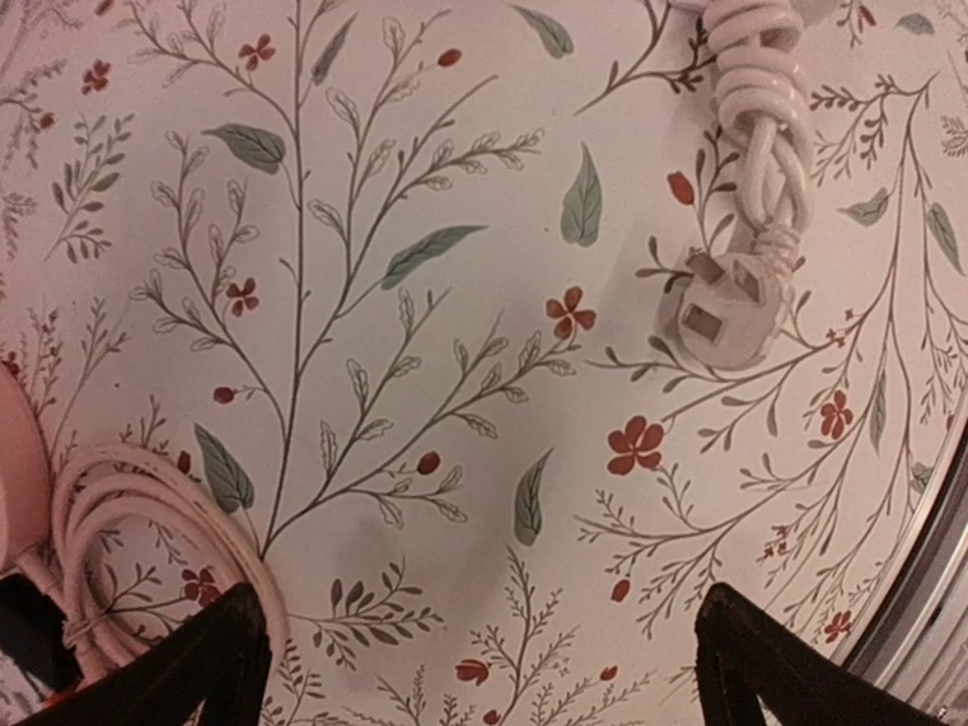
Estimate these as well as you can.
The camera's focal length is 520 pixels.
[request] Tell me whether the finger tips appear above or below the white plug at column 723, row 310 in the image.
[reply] In the image, the finger tips are below the white plug at column 723, row 310.
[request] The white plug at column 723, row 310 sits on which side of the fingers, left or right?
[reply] Right, I think.
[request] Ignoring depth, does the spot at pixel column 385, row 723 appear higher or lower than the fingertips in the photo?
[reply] In the photo, the spot at pixel column 385, row 723 appears lower than the fingertips.
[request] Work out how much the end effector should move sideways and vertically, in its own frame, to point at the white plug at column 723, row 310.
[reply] It's 67 mm right and 43 mm up in the gripper's frame.
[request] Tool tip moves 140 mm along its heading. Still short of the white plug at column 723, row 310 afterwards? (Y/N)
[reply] N
